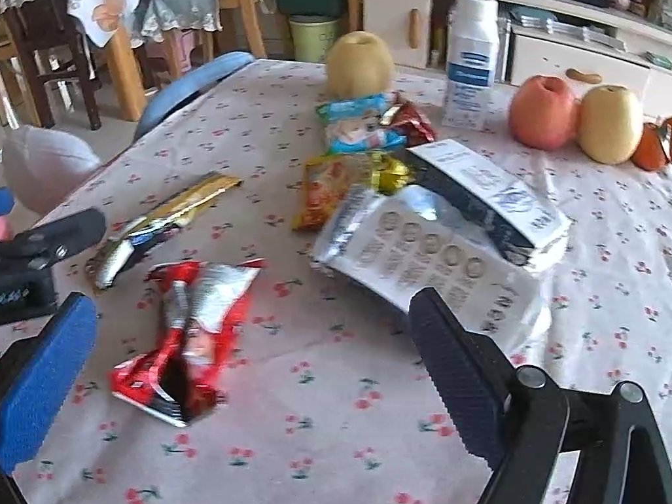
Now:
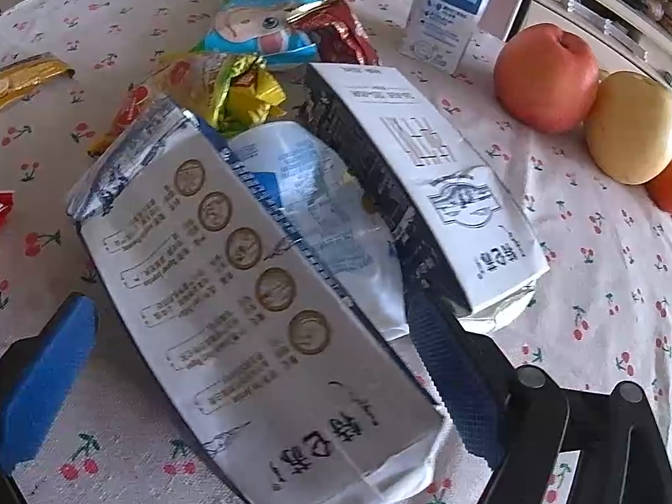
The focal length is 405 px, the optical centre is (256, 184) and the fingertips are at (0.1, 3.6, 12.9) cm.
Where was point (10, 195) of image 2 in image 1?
[260, 262]
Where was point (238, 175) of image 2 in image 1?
[416, 212]
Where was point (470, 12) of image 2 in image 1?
[484, 85]
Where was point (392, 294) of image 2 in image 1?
[495, 253]
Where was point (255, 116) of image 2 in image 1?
[397, 184]
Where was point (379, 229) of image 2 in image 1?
[475, 227]
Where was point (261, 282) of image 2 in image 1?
[445, 255]
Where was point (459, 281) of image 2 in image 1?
[526, 236]
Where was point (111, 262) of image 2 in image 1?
[361, 273]
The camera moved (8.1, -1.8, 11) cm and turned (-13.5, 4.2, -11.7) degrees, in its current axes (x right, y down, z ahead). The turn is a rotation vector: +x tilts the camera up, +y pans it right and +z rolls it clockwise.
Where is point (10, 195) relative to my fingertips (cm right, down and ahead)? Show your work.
In image 1: (260, 262)
Lens distortion: too large to triangulate
Estimated depth: about 14.6 cm
Right of the camera: about -10.2 cm
Down from the camera: about 0.4 cm
From the fingertips = (right, down, depth) - fingertips = (-10.2, 0.4, 14.6) - (0.1, 3.6, 12.9) = (-10.3, -3.2, 1.7) cm
If I closed now, would that point be between the fingertips? no
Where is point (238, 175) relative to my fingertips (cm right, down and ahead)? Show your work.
In image 1: (416, 212)
Lens distortion: too large to triangulate
Estimated depth: about 11.3 cm
Right of the camera = (x - centre x) * depth / focal length = (238 - 256) * 11.3 / 405 = -0.5 cm
Down from the camera = (y - centre y) * depth / focal length = (175 - 184) * 11.3 / 405 = -0.3 cm
From the fingertips = (right, down, depth) - fingertips = (-0.5, -0.3, 11.3) - (0.1, 3.6, 12.9) = (-0.6, -3.9, -1.6) cm
If I closed now, would that point be between the fingertips? no
